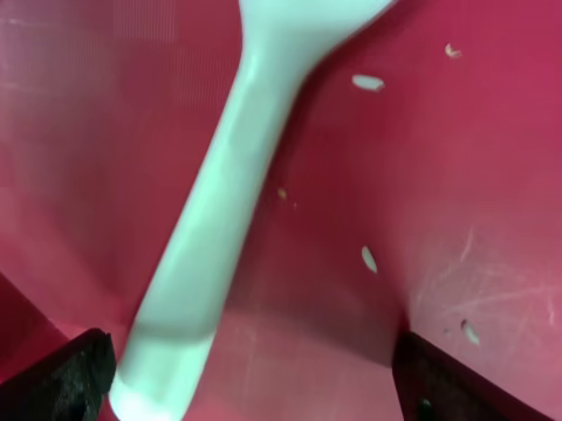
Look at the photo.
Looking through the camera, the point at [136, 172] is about 8.7 cm away.
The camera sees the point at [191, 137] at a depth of 8.4 cm.
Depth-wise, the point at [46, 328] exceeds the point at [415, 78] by 2.5 cm.
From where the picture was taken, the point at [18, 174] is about 8.8 cm away.
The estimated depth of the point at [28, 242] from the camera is 9.5 cm.
